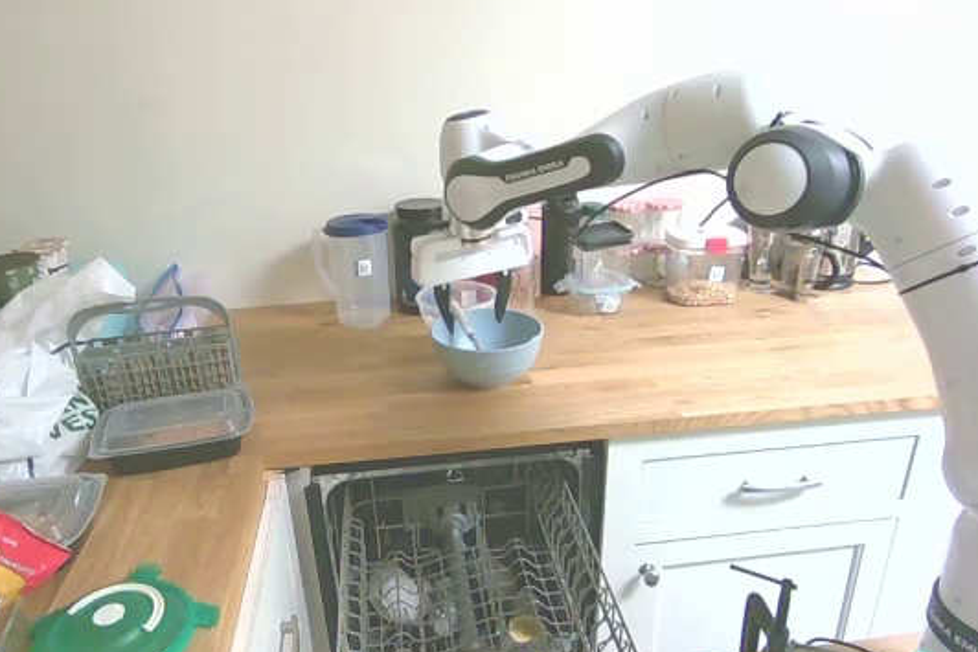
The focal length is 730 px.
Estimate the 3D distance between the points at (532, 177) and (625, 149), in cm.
11.6
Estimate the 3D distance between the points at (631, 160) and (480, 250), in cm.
35.1
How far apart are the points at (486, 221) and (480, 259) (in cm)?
19.5
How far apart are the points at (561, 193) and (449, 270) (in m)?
0.296
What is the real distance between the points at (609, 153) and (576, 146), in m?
0.040
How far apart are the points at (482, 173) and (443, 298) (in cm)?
28.2
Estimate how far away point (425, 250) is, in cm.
111.4
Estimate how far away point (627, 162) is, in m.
0.842
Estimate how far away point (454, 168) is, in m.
0.966
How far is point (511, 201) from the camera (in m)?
0.925
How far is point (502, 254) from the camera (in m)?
1.166
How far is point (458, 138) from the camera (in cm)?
104.0
